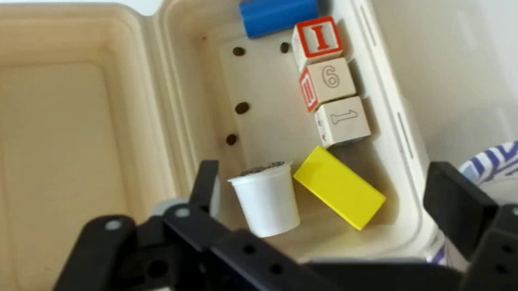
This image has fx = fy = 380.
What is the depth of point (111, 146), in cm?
29.6
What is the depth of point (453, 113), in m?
0.31
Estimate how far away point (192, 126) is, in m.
0.29
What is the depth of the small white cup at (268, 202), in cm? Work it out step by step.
True size ~ 4.6 cm
Edges: (259, 171), (277, 233)
Size in pixels = sqrt((277 - 259)**2 + (233 - 171)**2) = 65 px
Depth = focal length * true size / size in pixels = 380 * 4.6 / 65 = 26.9 cm
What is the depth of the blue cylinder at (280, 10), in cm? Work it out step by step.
True size ~ 6.1 cm
Edges: (243, 22), (317, 0)
Size in pixels = sqrt((317 - 243)**2 + (22 - 0)**2) = 77 px
Depth = focal length * true size / size in pixels = 380 * 6.1 / 77 = 30.1 cm
